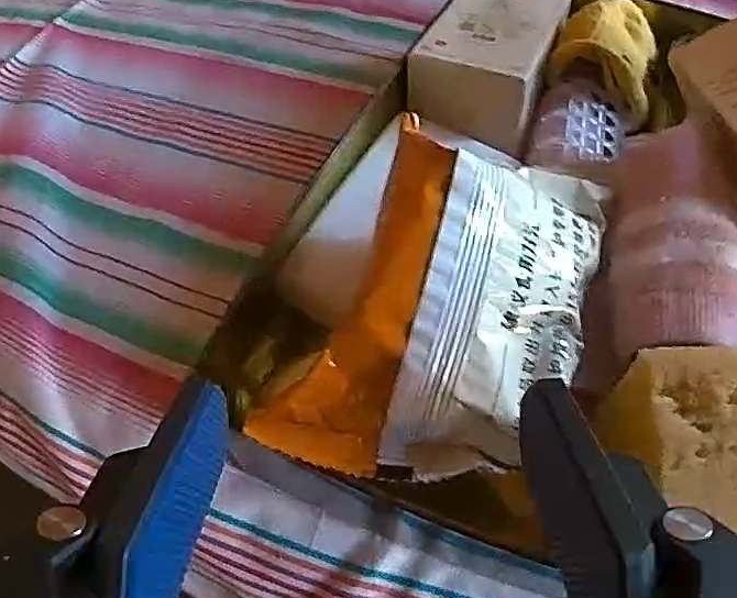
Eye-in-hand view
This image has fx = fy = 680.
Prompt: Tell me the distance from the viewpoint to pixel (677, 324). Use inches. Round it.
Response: 7

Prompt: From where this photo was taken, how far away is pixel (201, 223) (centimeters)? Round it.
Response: 29

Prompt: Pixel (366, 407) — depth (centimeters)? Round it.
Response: 17

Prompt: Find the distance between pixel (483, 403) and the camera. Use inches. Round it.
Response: 6

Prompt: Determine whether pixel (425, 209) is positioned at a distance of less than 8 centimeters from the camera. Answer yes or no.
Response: no

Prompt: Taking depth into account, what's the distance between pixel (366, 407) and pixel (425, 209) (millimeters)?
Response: 54

